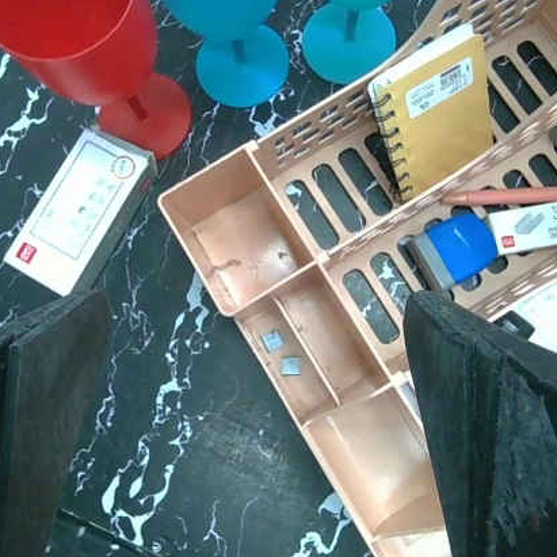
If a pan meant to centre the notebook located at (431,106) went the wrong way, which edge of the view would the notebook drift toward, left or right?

right

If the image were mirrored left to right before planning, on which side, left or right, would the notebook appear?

left

